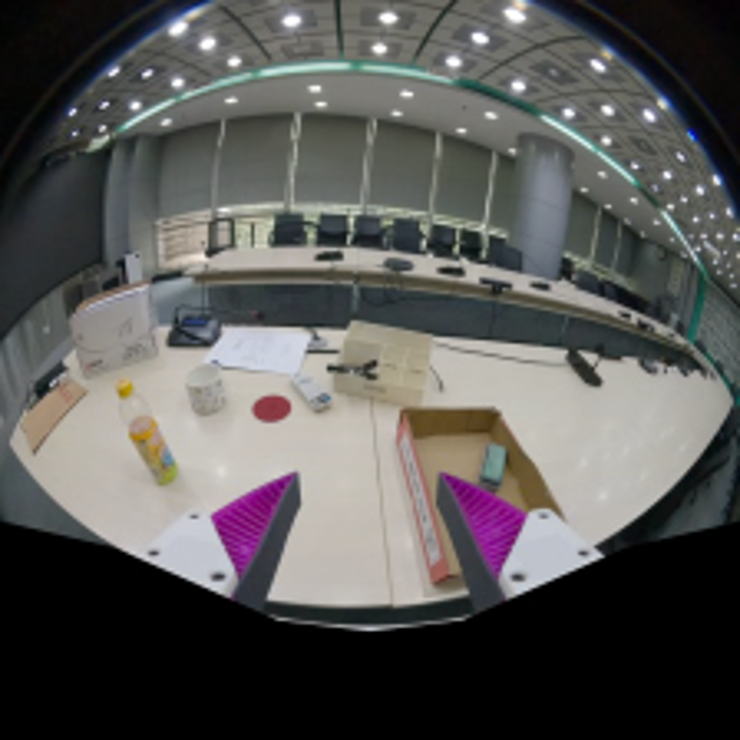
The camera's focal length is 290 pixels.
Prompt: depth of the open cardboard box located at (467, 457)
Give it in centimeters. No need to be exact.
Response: 55

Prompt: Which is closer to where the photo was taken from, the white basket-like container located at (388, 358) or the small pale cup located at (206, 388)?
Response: small pale cup

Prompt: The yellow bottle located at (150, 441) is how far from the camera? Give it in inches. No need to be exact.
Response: 14

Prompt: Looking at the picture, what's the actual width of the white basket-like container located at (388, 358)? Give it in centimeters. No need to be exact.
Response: 24

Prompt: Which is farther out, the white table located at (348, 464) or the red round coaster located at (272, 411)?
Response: red round coaster

